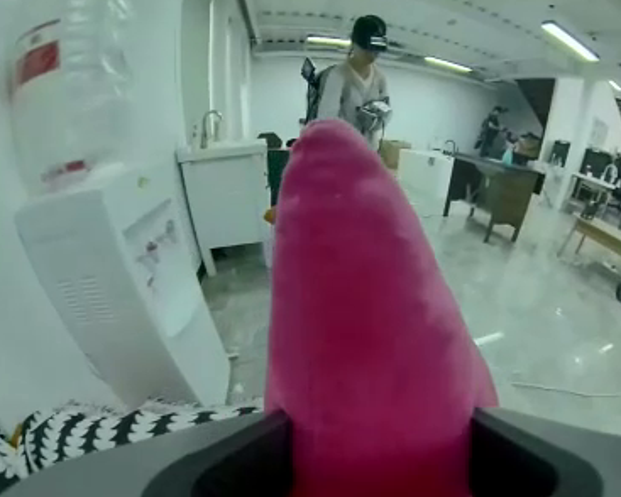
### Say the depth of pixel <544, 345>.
86.7 centimetres

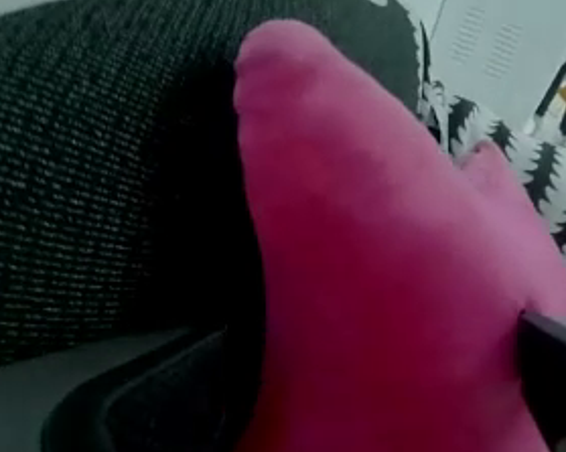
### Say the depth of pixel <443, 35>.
49.7 centimetres

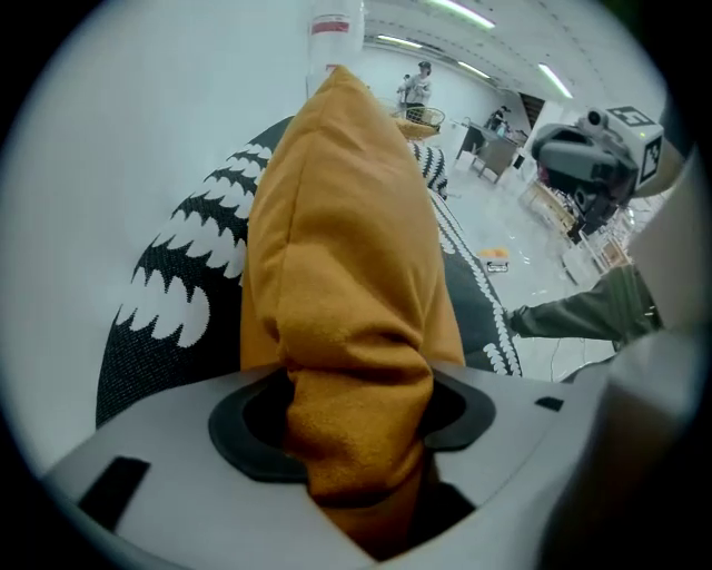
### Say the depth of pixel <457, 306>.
39.2 centimetres

